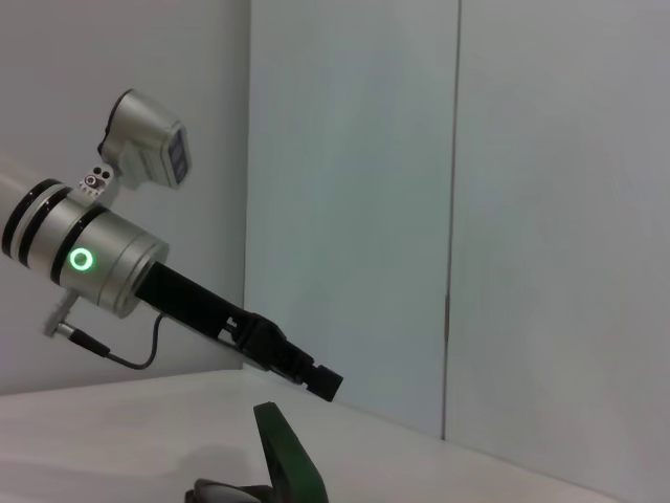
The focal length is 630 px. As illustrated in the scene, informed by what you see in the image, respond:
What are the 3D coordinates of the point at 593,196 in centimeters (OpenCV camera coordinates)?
(21.2, -4.8, 54.0)

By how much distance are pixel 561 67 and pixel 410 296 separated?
0.280 meters

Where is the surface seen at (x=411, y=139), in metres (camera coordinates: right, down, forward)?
(0.078, -0.126, 0.704)

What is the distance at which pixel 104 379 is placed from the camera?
0.862 meters

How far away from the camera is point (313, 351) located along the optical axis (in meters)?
0.846

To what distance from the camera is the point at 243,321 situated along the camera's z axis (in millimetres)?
408

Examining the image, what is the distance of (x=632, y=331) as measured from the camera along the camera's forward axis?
51.6 cm

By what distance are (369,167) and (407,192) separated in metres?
0.074

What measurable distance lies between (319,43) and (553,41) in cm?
34.9

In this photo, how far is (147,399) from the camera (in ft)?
2.636

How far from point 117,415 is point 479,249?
1.475 feet

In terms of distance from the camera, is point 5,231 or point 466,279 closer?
point 5,231

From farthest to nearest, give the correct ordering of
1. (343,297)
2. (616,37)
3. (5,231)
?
(343,297), (616,37), (5,231)

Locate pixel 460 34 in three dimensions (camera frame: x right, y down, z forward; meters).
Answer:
(0.120, -0.223, 0.650)

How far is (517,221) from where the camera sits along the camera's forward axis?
1.958 feet

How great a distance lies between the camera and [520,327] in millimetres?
596

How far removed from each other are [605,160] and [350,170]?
1.084 feet

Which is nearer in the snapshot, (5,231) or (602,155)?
(5,231)

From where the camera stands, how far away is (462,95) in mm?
645

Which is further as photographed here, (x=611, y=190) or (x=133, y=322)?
(x=133, y=322)

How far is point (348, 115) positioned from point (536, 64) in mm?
268

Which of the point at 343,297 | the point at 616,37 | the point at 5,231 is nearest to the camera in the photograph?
the point at 5,231

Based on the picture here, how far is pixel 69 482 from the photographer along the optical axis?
54.5 cm
